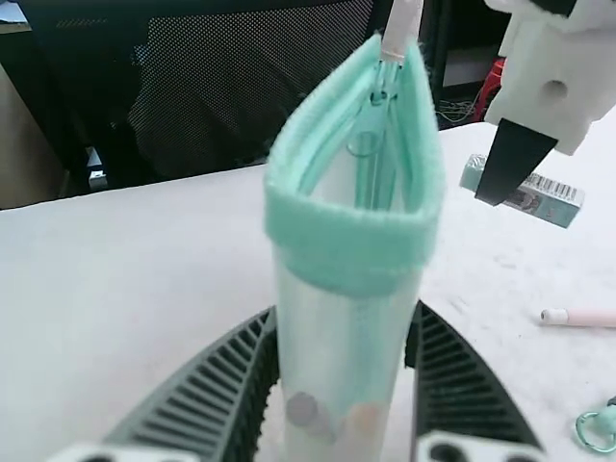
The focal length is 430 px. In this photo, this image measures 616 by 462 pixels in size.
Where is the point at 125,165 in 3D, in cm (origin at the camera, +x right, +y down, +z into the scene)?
(-28.7, -10.6, 68.5)

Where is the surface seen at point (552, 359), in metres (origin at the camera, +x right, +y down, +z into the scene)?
(0.160, 0.083, 0.285)

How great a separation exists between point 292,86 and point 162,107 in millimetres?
183

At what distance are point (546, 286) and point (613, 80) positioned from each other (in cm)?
20.6

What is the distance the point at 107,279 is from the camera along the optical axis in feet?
1.21

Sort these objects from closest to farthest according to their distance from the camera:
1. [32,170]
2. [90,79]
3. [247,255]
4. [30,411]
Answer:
[30,411], [247,255], [90,79], [32,170]

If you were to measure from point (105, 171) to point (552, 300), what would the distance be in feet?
2.15

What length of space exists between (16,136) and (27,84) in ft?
0.49

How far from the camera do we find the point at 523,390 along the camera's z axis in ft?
0.88

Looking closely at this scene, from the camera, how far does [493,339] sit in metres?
0.30

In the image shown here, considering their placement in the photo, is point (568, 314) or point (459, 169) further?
point (459, 169)

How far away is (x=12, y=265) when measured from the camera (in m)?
0.39

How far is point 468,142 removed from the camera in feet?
1.76

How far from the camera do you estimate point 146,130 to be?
2.045ft

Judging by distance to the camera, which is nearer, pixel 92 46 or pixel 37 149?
pixel 92 46

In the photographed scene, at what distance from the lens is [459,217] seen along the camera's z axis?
416mm

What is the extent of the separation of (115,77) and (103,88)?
25mm

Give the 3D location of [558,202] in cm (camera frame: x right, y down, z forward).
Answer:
(12.7, -1.5, 22.2)

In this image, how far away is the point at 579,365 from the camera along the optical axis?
0.918 ft

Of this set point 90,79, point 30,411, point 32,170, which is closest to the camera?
point 30,411

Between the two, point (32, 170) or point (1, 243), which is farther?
point (32, 170)

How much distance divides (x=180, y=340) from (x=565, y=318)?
27.2 centimetres

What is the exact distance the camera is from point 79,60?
0.54 metres
